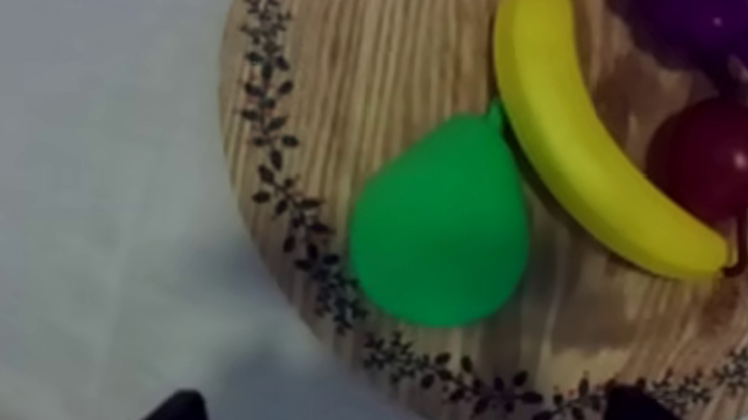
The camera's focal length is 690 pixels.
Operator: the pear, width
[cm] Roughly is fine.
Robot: 7 cm
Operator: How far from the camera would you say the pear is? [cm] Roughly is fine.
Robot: 25 cm
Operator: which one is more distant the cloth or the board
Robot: the cloth
